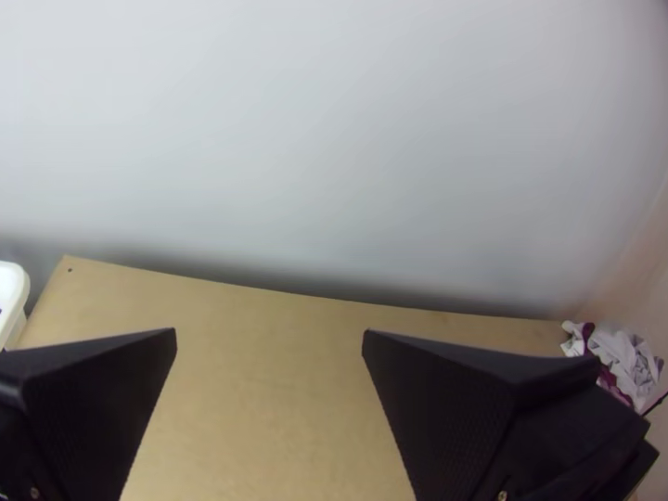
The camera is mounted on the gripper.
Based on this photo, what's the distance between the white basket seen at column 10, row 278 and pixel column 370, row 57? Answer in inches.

21.6 inches.

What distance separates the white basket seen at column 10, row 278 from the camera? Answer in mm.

247 millimeters.

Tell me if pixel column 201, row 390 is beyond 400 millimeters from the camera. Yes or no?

No.

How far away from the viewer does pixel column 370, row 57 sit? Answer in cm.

35.5 centimeters.

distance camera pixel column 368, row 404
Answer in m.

0.353 meters.

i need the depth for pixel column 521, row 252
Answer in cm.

61.1 centimeters.

